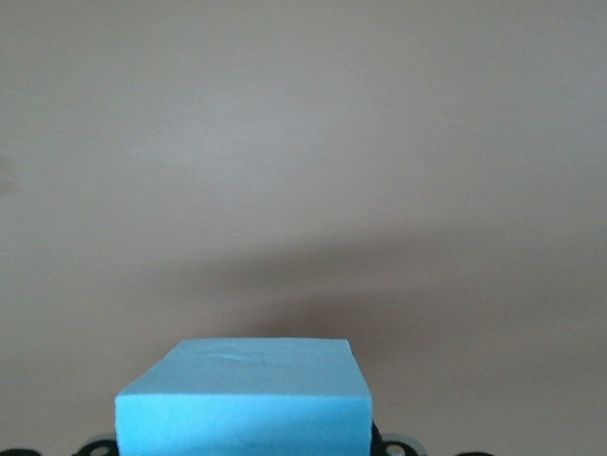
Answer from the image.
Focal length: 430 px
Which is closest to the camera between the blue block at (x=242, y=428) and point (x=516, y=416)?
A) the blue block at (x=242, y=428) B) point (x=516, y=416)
A)
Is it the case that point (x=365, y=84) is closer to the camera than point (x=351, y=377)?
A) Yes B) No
B)
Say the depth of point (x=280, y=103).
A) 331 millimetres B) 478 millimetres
A)
